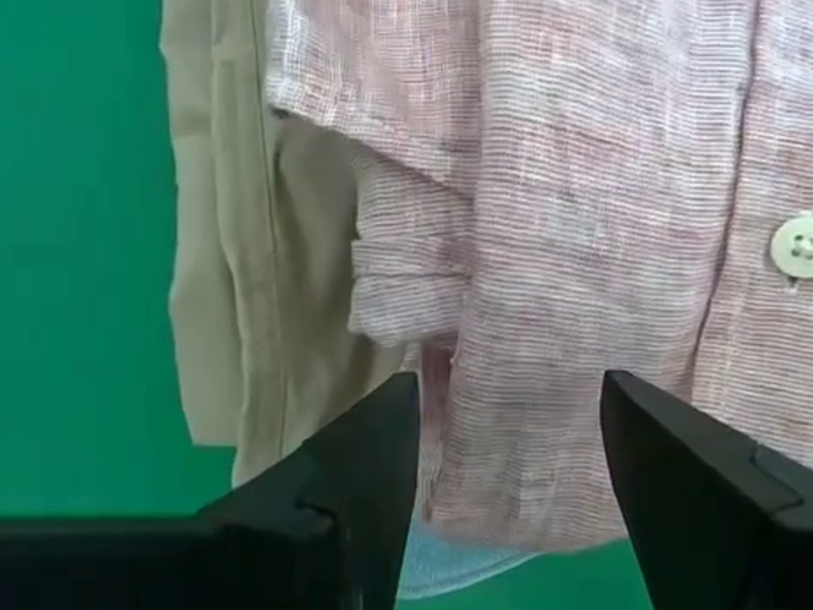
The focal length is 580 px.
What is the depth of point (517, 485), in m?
0.130
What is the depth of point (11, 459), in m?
0.202
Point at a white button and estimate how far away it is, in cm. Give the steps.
Pixel: (806, 245)
Endpoints: (805, 215), (805, 277)
Size in pixels = 277 - 215 = 62 px
True size ≈ 1.4 cm
Distance from the camera = focal length * true size / size in pixels = 580 * 1.4 / 62 = 13.1 cm
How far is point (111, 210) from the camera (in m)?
0.205
